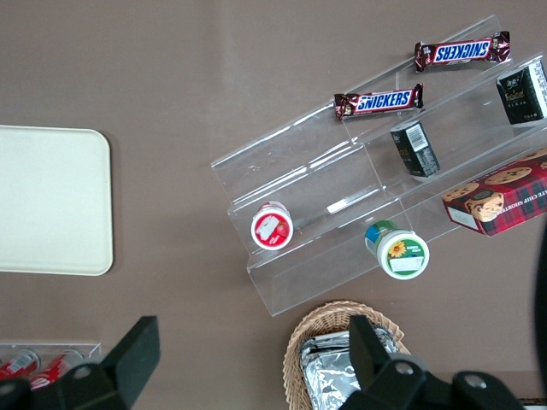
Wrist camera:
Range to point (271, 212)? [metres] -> 0.409m
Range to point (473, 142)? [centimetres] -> 55.4cm
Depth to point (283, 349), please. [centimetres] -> 62.7cm
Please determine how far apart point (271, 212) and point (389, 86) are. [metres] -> 0.303m
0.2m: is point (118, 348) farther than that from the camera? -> no
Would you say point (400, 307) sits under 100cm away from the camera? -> yes
